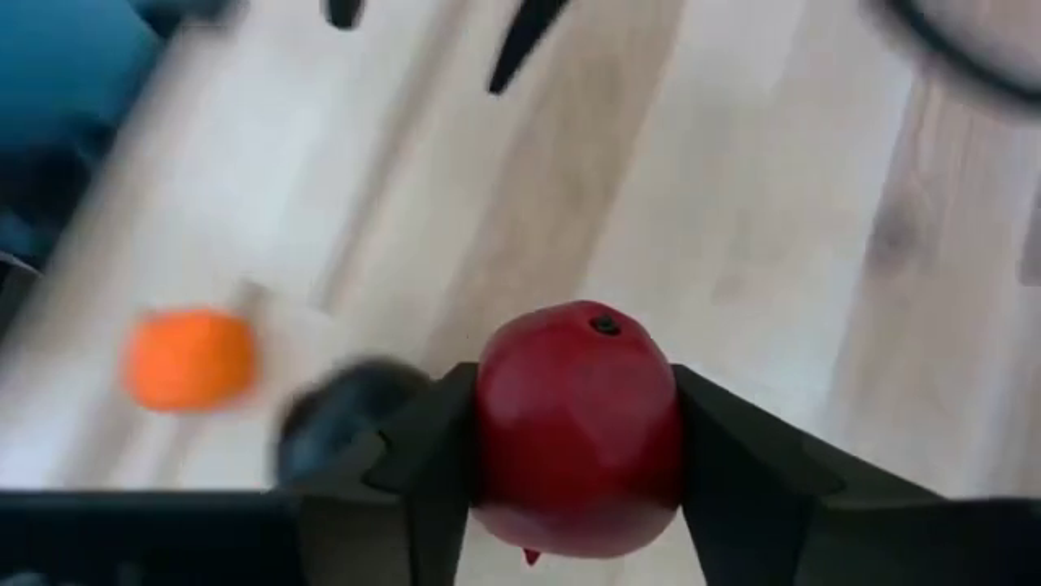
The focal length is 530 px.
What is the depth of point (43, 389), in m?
0.221
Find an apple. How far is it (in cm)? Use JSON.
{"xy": [579, 427], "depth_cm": 8.1}
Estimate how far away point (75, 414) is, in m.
0.215
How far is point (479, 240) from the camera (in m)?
0.202
